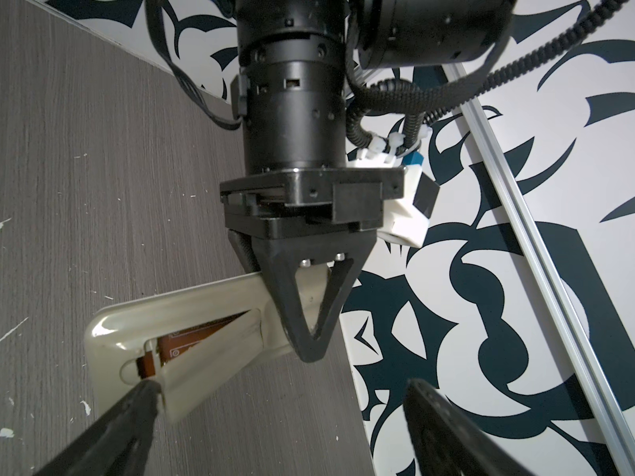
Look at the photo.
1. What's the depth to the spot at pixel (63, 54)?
0.349 meters
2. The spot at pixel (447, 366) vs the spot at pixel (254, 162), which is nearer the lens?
The spot at pixel (254, 162)
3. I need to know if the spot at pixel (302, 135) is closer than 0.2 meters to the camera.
Yes
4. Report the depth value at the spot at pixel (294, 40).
0.118 meters
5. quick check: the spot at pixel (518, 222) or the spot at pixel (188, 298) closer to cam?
The spot at pixel (188, 298)
